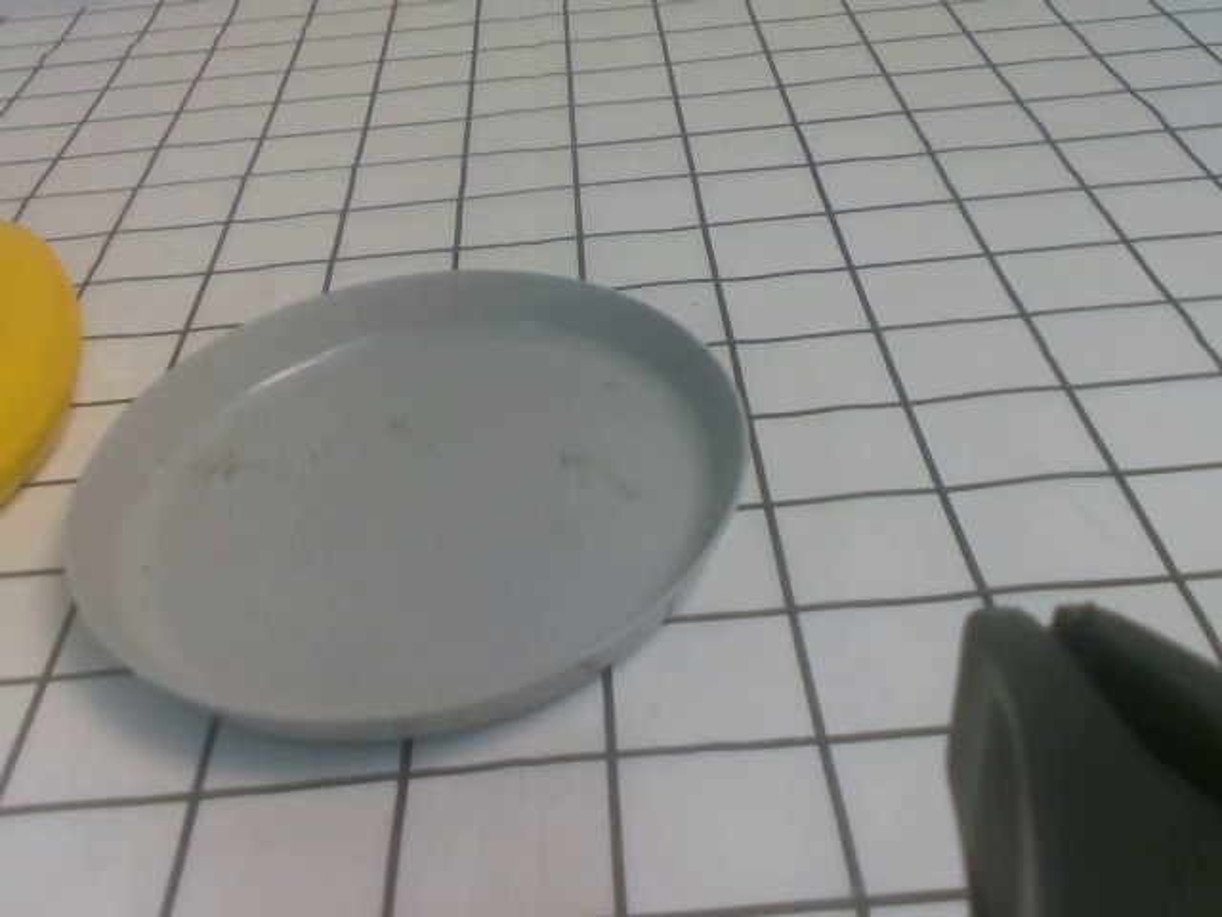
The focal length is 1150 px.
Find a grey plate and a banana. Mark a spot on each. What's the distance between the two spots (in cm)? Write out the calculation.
Grey plate: at (411, 488), depth ≈ 33.9 cm
Banana: at (29, 365), depth ≈ 35.6 cm
Offset in the image plane ≈ 12.4 cm
Depth offset = 35.6 − 33.9 = 1.7 cm
Straight-line distance = √(offset in the image plane² + depth offset²) = √(12.4² + 1.7²) = 12.5 cm
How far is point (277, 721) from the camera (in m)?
0.263
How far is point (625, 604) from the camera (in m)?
0.297
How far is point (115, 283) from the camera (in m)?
0.451
